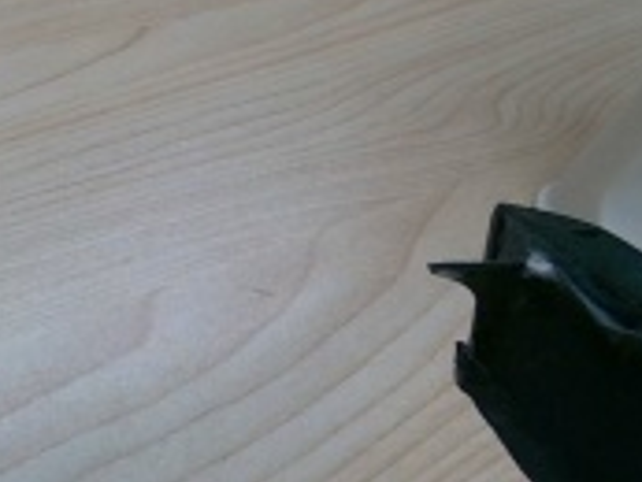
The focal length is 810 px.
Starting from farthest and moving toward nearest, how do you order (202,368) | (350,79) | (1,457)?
(350,79) → (202,368) → (1,457)

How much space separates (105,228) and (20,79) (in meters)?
0.062

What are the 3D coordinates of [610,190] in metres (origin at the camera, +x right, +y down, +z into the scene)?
(0.079, -0.014, 0.250)

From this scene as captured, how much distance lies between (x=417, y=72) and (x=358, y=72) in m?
0.023

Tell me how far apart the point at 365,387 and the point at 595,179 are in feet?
0.312

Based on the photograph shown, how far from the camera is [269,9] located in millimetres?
296

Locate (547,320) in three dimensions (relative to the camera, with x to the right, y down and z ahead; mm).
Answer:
(25, 9, 99)

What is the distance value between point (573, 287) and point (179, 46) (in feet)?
0.662

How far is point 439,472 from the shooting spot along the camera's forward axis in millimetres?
200

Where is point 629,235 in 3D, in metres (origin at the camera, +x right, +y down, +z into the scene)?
(0.085, -0.001, 0.254)

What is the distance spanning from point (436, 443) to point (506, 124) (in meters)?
0.131

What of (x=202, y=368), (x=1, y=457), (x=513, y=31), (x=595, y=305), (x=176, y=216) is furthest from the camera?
(x=513, y=31)

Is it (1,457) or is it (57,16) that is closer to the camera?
(1,457)

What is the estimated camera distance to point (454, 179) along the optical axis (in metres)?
0.268

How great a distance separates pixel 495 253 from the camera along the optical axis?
0.366ft

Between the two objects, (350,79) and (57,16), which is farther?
(350,79)

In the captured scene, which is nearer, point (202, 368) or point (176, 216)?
point (202, 368)

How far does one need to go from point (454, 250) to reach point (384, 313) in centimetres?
3.6

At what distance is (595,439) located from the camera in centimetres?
9.1

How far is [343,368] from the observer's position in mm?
209

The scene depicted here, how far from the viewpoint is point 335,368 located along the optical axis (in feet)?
0.684

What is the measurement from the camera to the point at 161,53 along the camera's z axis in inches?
10.36

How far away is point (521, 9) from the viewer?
34.5 cm
